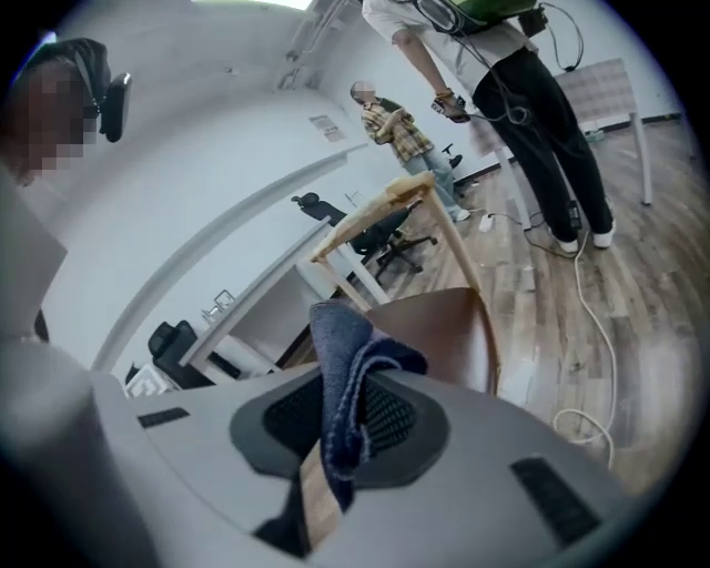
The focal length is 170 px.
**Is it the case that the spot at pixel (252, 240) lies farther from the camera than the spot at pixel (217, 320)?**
Yes.

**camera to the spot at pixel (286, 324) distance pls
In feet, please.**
Roughly 5.4 ft.

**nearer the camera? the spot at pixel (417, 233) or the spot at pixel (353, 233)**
The spot at pixel (353, 233).

